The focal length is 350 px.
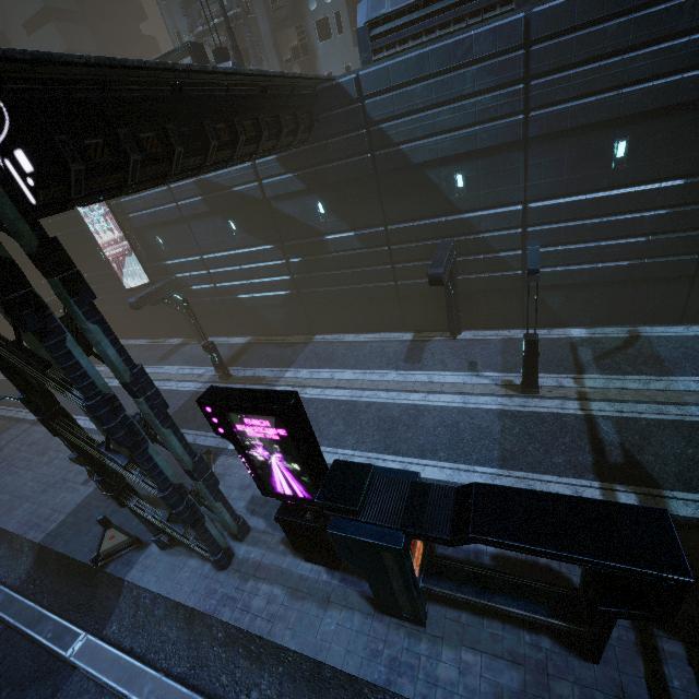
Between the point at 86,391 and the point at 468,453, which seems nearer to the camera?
the point at 86,391

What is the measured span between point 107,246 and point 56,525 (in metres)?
18.5

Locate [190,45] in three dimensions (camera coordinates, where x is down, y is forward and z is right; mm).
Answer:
(-15652, 17984, -8177)

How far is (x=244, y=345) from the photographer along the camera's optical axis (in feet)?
76.7

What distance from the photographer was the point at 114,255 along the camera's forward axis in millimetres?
24656

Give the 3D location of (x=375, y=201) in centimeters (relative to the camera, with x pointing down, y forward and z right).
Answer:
(-693, 1638, 120)

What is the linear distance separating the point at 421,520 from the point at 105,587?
11555mm

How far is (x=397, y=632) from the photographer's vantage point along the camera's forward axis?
8.23 meters

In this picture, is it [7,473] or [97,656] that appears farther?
[7,473]

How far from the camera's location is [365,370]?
57.6ft

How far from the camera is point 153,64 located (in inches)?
273

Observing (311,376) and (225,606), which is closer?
(225,606)

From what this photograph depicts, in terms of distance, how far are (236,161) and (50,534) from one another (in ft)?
50.9

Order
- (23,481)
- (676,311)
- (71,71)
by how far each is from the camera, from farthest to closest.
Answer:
(23,481), (676,311), (71,71)

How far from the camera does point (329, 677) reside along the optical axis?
809 cm

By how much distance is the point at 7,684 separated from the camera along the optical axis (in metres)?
10.3

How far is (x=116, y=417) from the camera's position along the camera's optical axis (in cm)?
752

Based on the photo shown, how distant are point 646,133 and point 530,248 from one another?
6.09 m

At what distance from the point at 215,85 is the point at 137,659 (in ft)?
53.2

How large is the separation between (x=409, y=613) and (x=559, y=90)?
16.5 m

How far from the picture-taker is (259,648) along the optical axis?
29.3 ft

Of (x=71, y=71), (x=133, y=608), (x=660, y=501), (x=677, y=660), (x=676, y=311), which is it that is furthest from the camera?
(x=676, y=311)

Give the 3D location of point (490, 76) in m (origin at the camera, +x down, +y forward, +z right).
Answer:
(-9.64, 12.37, 5.00)
